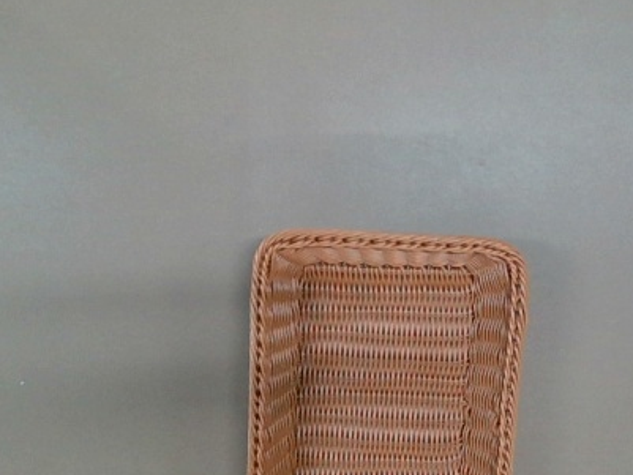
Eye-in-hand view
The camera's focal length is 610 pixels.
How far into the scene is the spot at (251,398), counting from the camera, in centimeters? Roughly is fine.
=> approximately 55 centimeters
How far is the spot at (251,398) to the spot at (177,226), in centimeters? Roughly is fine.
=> approximately 18 centimeters
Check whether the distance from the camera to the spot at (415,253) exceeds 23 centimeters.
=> yep
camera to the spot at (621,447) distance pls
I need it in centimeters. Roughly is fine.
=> approximately 58 centimeters
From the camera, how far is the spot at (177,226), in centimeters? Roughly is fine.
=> approximately 61 centimeters
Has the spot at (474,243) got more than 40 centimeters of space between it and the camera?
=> yep
